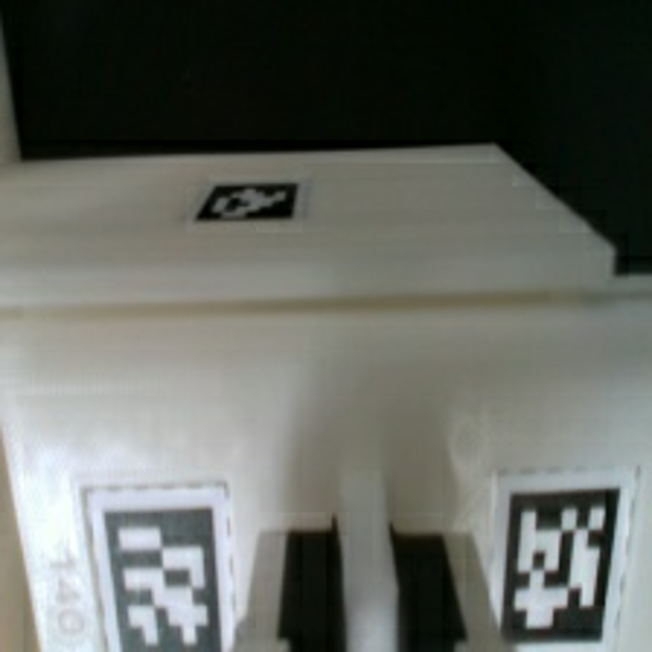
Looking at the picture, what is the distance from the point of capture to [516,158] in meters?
0.129

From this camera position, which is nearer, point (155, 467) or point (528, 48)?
point (155, 467)

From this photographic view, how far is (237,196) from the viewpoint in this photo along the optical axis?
0.281ft

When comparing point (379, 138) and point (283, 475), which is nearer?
point (283, 475)

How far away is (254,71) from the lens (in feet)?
0.417

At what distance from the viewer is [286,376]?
75mm

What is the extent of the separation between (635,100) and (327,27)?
84 millimetres

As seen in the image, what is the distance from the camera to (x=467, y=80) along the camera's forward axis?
12.5cm

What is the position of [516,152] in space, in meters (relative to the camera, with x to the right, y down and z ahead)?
(0.052, -0.026, 0.128)

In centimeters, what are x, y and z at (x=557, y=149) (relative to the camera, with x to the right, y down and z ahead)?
(6.2, -2.7, 12.7)

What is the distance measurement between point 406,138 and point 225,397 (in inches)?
2.95

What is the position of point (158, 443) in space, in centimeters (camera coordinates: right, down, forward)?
(-2.9, 1.1, 7.6)

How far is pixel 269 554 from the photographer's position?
7.7 cm

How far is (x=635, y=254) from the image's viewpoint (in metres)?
0.132

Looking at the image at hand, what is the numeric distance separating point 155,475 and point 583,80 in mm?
119

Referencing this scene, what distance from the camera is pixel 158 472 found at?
7.7 cm

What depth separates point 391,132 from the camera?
129 millimetres

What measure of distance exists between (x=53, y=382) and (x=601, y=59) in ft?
0.437

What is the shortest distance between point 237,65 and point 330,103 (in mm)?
26

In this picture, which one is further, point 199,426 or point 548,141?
point 548,141

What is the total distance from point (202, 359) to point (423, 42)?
8.1 cm
